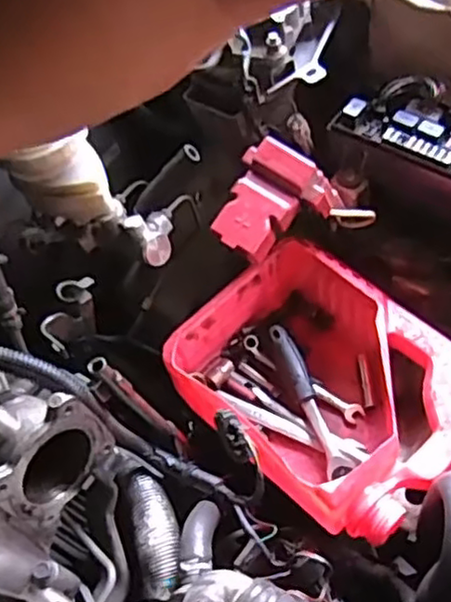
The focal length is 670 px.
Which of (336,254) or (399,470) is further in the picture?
(336,254)

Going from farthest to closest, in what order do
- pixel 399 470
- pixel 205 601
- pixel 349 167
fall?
pixel 349 167
pixel 399 470
pixel 205 601

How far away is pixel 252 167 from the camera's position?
607mm

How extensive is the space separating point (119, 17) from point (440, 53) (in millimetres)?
446

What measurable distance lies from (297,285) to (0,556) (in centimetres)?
41.5

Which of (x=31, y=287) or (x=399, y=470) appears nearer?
(x=399, y=470)

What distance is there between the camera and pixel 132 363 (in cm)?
79.5

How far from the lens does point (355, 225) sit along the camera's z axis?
2.213 feet

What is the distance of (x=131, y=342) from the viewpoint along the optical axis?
2.598 feet

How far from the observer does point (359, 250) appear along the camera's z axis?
693mm

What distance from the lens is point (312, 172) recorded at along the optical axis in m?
0.590

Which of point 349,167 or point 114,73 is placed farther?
point 349,167

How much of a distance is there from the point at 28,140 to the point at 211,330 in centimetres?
34.0

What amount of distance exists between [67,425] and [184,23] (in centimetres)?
27.2

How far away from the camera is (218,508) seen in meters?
0.565

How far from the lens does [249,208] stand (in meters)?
0.592

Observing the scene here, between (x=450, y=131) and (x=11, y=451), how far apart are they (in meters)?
0.467

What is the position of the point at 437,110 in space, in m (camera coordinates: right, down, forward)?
(0.204, -0.179, 0.643)

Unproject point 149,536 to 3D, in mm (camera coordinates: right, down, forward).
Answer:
(-64, 201, 560)

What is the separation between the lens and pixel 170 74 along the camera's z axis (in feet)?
1.198

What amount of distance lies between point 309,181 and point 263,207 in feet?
0.148

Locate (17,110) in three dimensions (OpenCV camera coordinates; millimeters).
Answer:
(-99, -90, 365)

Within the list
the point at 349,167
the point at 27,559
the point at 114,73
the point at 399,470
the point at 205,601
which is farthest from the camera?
the point at 349,167
